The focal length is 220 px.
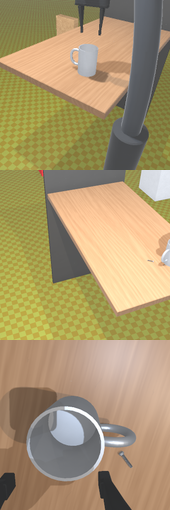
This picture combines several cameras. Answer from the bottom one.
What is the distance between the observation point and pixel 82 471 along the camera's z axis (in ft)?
0.673

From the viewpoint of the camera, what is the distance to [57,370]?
27.6 centimetres

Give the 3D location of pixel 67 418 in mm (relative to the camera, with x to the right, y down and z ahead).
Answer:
(-22, -8, 286)

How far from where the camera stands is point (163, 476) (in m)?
0.306

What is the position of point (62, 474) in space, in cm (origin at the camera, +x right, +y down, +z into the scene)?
(-2.1, 4.7, 20.7)

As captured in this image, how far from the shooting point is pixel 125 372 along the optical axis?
0.276m

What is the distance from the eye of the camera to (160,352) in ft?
0.887

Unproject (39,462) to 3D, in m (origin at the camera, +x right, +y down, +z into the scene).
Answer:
(-0.043, 0.035, 0.204)

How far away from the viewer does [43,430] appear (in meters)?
0.256

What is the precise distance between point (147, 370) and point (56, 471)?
16.7cm

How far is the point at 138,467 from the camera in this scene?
0.304m

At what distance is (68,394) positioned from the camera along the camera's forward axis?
0.927 feet

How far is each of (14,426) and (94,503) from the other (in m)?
0.159

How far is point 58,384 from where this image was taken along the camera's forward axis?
28.0 cm
